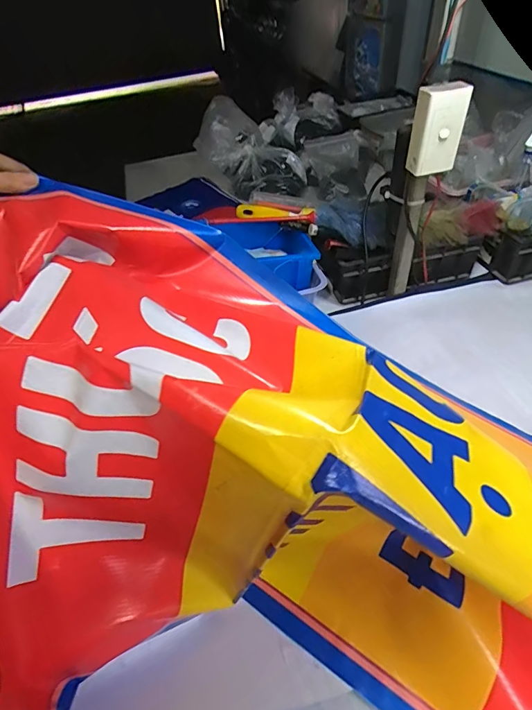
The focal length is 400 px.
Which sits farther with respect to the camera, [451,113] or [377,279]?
[377,279]

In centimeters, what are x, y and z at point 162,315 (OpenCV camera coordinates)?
(-9.4, -3.6, 36.6)

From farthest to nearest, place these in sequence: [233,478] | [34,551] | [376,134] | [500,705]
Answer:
[376,134] → [500,705] → [34,551] → [233,478]

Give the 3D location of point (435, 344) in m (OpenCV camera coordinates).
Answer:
(0.357, -0.021, 0.848)

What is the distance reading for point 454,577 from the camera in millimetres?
455

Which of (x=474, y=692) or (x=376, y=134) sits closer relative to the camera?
(x=474, y=692)

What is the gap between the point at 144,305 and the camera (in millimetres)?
367

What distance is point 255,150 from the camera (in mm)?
1538

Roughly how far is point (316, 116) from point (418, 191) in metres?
1.26

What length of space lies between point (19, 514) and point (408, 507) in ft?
1.03

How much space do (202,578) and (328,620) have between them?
0.614 feet

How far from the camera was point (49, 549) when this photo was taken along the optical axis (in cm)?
36.3

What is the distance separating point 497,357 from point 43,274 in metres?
0.82

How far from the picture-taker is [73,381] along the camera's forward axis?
0.29m

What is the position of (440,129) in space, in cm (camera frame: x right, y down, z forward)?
(28.3, -36.4, 64.9)

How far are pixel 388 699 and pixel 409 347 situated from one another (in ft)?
1.93

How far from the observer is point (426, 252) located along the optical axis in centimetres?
92.2

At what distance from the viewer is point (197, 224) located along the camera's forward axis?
489 mm

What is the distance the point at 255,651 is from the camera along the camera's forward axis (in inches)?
18.86

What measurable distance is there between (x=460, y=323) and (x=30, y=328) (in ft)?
2.65

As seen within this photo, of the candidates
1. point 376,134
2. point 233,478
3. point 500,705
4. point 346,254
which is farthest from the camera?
point 376,134

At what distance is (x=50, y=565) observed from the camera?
0.36 metres

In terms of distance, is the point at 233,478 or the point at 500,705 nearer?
the point at 233,478
